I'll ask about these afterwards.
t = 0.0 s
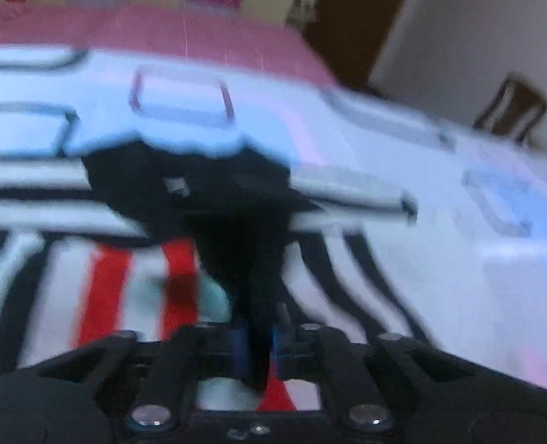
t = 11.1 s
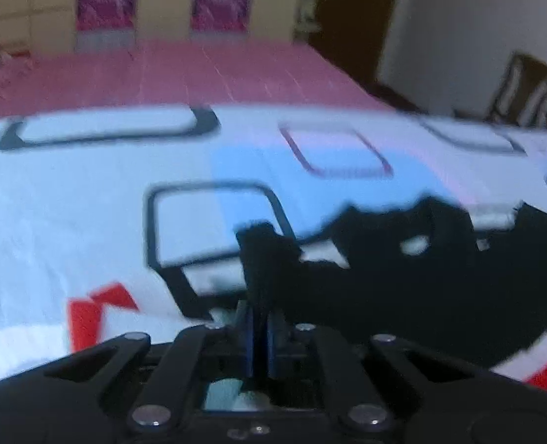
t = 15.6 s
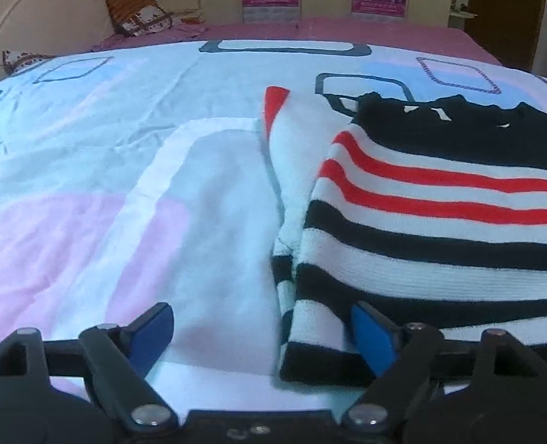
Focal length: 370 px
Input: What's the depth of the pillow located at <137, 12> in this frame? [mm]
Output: 1563 millimetres
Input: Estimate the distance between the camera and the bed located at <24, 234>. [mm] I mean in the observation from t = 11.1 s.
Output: 216 millimetres
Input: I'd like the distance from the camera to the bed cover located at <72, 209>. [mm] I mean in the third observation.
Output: 219 millimetres
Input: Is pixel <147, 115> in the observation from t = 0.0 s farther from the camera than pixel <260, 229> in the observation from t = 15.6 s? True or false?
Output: True
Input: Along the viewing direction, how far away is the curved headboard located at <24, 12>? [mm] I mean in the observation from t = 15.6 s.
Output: 904 millimetres
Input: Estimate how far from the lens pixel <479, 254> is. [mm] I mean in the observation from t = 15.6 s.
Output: 180 millimetres
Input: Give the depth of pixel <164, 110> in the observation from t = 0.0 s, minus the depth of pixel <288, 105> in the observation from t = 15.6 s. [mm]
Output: 49 millimetres
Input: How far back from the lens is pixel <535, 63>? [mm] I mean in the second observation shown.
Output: 1814 millimetres
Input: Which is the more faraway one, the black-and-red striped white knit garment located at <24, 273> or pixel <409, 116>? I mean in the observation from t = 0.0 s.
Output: Pixel <409, 116>
